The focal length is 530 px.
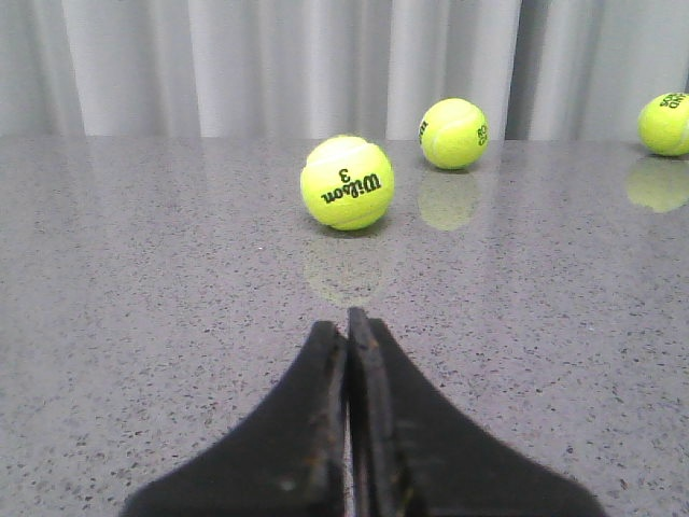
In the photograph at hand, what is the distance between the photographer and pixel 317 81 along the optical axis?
584mm

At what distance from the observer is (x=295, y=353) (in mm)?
248

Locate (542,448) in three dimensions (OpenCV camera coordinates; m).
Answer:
(0.073, 0.079, 0.199)

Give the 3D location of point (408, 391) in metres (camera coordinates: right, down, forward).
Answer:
(0.010, 0.024, 0.083)

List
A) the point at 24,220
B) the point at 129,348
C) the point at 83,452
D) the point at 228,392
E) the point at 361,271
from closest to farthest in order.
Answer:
1. the point at 83,452
2. the point at 228,392
3. the point at 129,348
4. the point at 361,271
5. the point at 24,220

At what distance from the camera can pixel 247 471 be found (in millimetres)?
61

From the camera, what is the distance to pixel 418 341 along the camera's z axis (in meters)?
0.258

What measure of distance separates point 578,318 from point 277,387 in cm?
23.4

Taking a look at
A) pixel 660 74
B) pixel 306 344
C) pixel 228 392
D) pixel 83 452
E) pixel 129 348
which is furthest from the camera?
pixel 660 74

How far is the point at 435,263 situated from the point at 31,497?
237 mm

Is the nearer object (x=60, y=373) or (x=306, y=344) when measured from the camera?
(x=306, y=344)

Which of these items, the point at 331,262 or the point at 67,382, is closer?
the point at 67,382

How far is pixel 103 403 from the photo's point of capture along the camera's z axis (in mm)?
219

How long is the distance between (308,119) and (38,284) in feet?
1.208

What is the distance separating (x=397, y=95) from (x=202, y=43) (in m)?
0.222

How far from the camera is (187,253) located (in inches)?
13.63

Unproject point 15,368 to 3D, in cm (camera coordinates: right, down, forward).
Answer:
(-14.7, 5.9, 23.8)

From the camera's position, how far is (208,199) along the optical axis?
0.440 m

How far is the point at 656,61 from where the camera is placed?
1.949 ft

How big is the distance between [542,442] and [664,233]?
0.253 m

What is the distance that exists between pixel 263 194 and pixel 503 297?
0.757ft

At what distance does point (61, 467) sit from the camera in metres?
0.189

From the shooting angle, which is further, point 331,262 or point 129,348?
point 331,262
